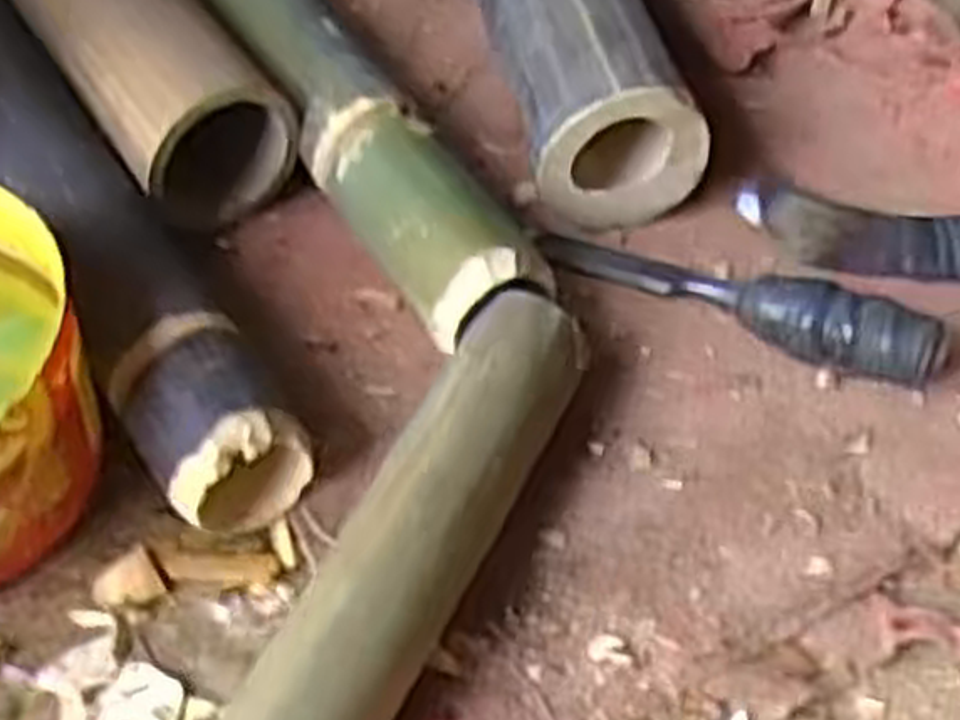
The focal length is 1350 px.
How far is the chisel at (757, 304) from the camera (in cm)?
62.2
